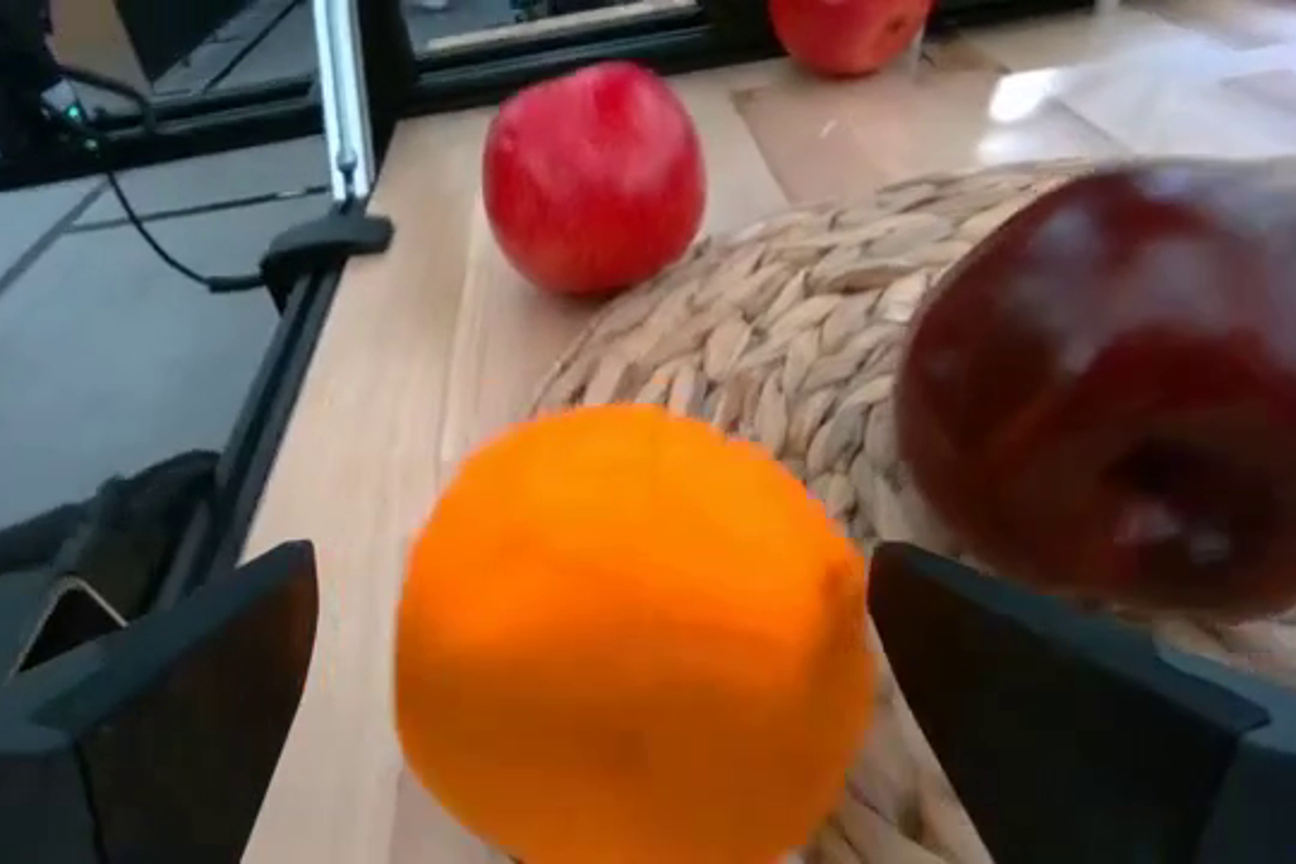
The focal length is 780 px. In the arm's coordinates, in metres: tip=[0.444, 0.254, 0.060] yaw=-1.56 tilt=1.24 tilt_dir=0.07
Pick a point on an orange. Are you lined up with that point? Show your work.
Orange: pixel (625, 637)
Spot straight below the gripper: (610, 565)
Gap right in the image ≈ 0.001 m
Gap up in the image ≈ -0.017 m
Image right, in the arm's axes = (cos(yaw), sin(yaw)) = (cos(-1.56), sin(-1.56)) = (0.011, -1.000)
Image up, in the arm's axes = (-sin(yaw), cos(yaw)) = (1.000, 0.011)
Move = gap right * image right + gap up * image up = 0.001 * (0.011, -1.000) + (-0.017) * (1.000, 0.011) = (-0.017, -0.001) m
Goal = tip + move = (0.444, 0.254) + (-0.017, -0.001) = (0.427, 0.253) m
Length of the move = sqrt((-0.017)^2 + (-0.001)^2) = 0.017 m
Lined up (within 0.02 m)? 0.017 < 0.02, so yes
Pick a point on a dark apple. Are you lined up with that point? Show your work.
Dark apple: pixel (1126, 394)
Spot straight below the gripper: (610, 565)
Gap right in the image ≈ 0.079 m
Gap up in the image ≈ 0.020 m
Image right, in the arm's axes = (cos(yaw), sin(yaw)) = (cos(-1.56), sin(-1.56)) = (0.011, -1.000)
Image up, in the arm's axes = (-sin(yaw), cos(yaw)) = (1.000, 0.011)
Move = gap right * image right + gap up * image up = 0.079 * (0.011, -1.000) + 0.020 * (1.000, 0.011) = (0.021, -0.079) m
Goal = tip + move = (0.444, 0.254) + (0.021, -0.079) = (0.465, 0.175) m
Length of the move = sqrt(0.021^2 + (-0.079)^2) = 0.082 m
Lined up (within 0.02 m)? 0.082 >= 0.02, so no
